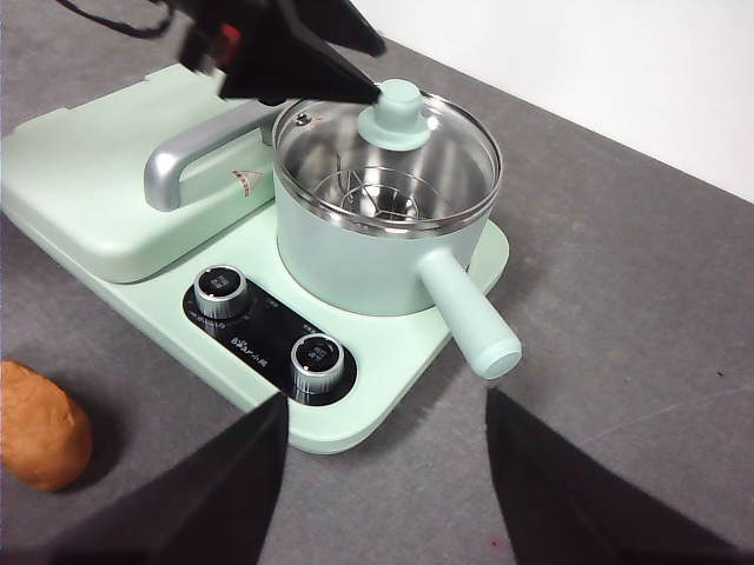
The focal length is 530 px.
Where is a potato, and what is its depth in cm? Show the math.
Pixel: (45, 452)
Opposite edges: (45, 490), (46, 379)
Size in the image = √((46 - 45)² + (490 - 379)²) = 111 px
True size ≈ 6.4 cm
Distance from the camera = focal length × true size / size in the image = 530 × 6.4 / 111 = 30.6 cm
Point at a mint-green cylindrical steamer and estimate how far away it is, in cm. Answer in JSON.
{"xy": [407, 224], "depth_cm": 31.5}
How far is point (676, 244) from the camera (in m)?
0.560
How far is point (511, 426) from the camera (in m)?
0.100
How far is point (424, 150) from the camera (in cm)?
37.3
